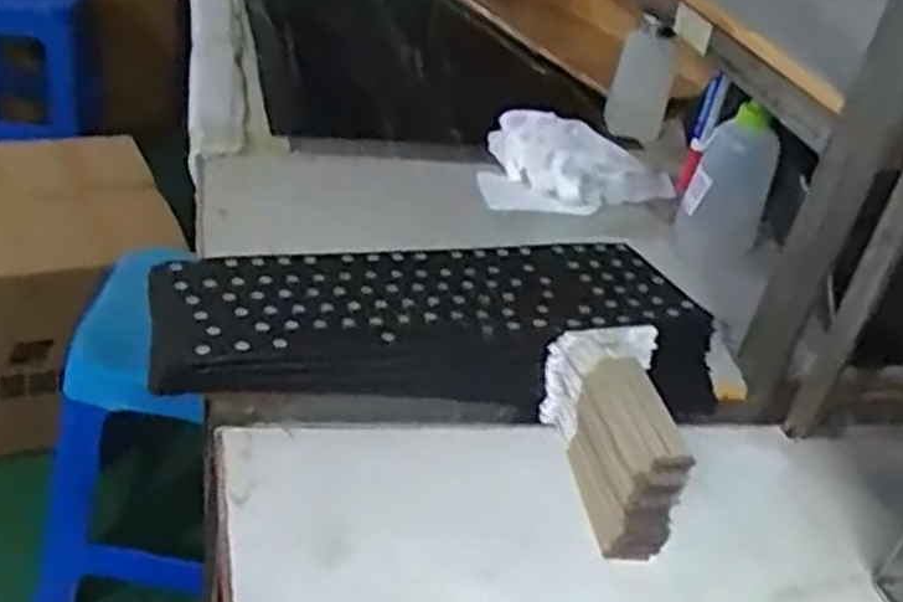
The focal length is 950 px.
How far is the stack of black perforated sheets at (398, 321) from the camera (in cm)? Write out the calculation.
Edges: (151, 331), (713, 331)
Actual span ≈ 38.9 cm
Span in the image = 713 − 151 = 562 px
Distance = focal length × actual span ÷ span in the image = 950 × 38.9 ÷ 562 = 65.8 cm
